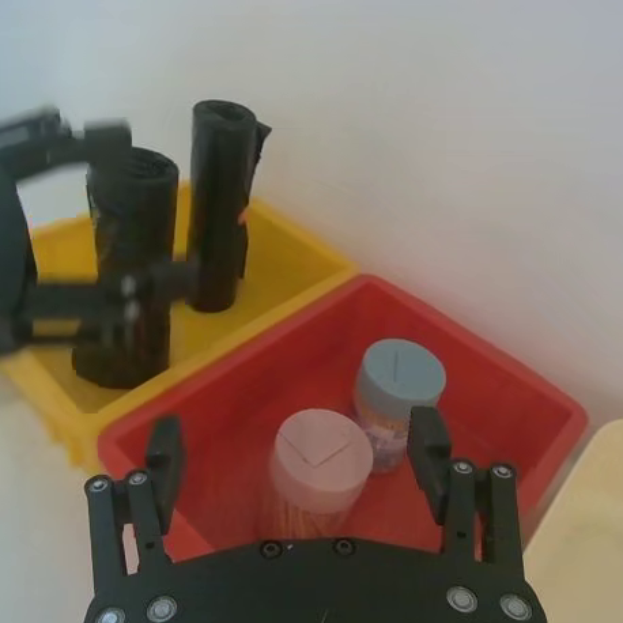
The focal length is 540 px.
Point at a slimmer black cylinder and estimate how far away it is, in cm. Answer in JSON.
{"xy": [222, 192], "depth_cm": 37.1}
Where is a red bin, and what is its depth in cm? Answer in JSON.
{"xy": [517, 393], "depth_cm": 34.3}
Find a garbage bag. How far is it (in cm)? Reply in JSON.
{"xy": [129, 238], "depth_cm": 29.3}
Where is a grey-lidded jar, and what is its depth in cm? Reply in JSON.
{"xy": [401, 374], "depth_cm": 30.9}
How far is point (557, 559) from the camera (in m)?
0.325
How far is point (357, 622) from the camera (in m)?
0.099
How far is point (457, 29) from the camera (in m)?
0.319
